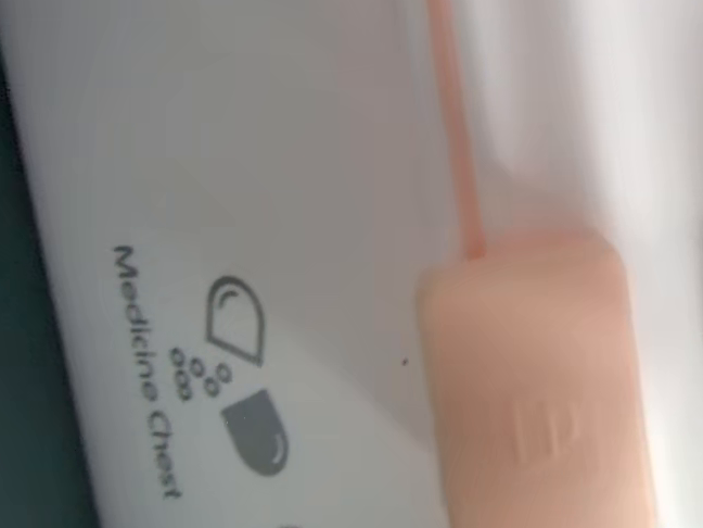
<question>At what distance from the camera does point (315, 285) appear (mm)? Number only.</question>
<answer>149</answer>
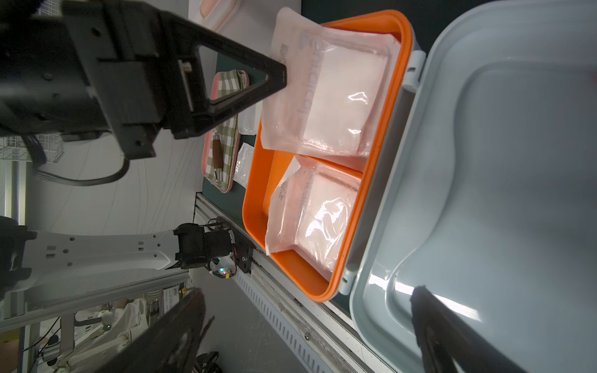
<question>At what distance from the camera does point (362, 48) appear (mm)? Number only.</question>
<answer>166</answer>
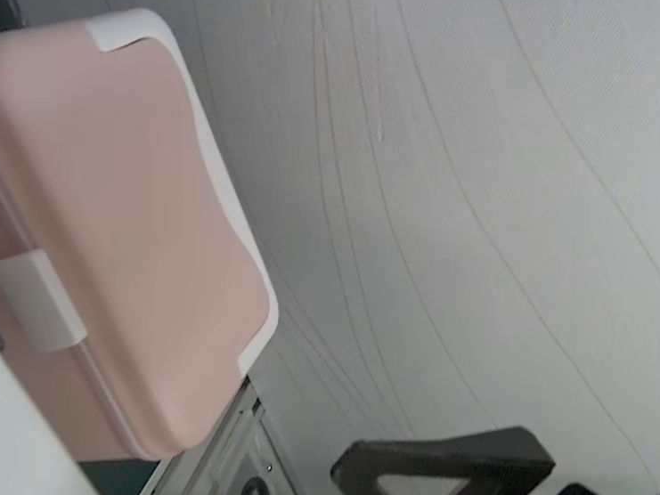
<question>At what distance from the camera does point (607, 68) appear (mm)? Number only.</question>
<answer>420</answer>
